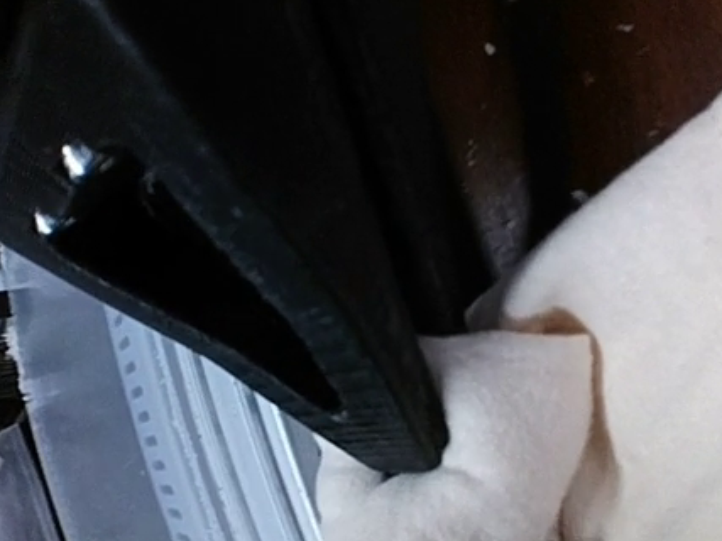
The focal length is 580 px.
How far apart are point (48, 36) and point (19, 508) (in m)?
0.959

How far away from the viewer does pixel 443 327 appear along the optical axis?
3.34 inches

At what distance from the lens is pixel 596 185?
82mm

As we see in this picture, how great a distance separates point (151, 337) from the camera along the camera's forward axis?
21.2cm

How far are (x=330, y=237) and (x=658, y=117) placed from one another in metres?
0.050

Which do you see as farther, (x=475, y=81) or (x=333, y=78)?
(x=475, y=81)

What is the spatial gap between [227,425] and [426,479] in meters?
0.113

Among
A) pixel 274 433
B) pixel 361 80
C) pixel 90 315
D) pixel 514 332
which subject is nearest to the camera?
pixel 361 80

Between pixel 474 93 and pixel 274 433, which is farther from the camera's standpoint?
pixel 274 433

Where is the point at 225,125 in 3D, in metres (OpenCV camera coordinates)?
(-0.012, -0.013, 0.050)

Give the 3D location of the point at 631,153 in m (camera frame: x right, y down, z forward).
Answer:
(0.039, -0.017, 0.076)

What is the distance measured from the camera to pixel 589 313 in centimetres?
8.1

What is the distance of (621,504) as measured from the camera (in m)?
0.082

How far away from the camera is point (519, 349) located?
79 millimetres

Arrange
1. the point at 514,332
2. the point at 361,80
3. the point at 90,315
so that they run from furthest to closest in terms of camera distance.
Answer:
1. the point at 90,315
2. the point at 514,332
3. the point at 361,80

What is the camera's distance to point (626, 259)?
76 millimetres

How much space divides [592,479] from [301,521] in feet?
0.321

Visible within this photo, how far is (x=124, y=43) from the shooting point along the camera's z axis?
41 mm

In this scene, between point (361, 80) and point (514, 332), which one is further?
point (514, 332)

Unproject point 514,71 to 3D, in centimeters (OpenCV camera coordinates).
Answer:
(2.5, -3.4, 9.0)

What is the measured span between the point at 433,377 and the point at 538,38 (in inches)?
2.24

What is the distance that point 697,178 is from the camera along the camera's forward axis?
0.068m

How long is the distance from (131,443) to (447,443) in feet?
0.741
